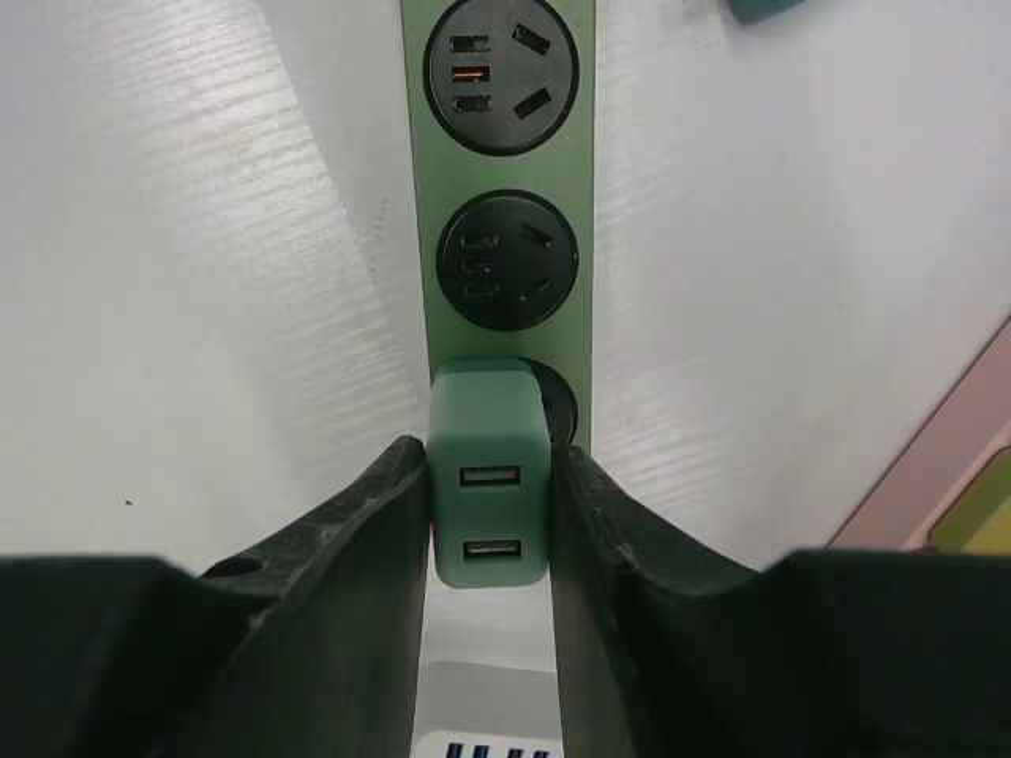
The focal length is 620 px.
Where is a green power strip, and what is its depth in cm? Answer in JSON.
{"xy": [499, 95], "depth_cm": 14.4}
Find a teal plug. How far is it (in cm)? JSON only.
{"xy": [490, 442], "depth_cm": 12.6}
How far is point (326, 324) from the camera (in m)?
0.190
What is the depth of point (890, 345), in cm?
20.8
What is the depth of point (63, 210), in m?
0.173
